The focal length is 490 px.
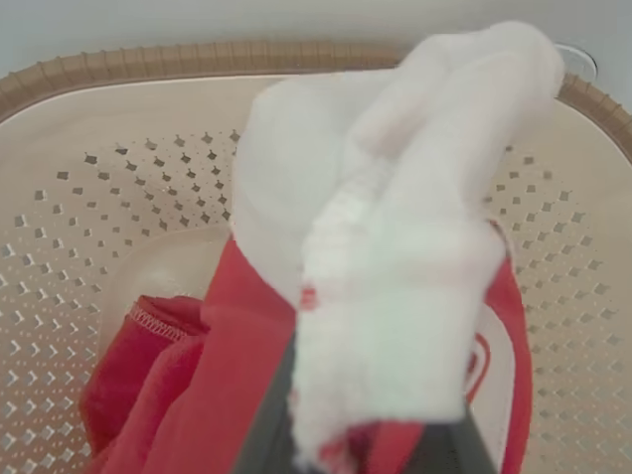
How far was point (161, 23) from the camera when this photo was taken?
185 mm

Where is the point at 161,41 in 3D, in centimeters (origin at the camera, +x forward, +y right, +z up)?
(19.6, -6.3, 8.0)

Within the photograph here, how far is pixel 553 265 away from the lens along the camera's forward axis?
0.711ft

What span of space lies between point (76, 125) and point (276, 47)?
0.312 ft

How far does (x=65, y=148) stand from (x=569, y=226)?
0.23 meters

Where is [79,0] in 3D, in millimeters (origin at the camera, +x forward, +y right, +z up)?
(169, -84, 83)

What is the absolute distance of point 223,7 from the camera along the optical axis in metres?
0.18

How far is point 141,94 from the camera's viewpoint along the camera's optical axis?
209mm

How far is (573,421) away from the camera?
0.21m

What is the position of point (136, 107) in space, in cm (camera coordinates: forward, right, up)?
(21.6, -7.9, 5.7)

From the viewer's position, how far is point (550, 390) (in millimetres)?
219

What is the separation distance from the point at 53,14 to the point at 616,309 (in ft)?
0.81

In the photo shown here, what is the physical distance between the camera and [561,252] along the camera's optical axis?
0.21 m

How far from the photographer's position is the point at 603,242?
0.636ft

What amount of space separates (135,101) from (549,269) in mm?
201

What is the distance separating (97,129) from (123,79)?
0.03m

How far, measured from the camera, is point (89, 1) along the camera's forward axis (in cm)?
17.1
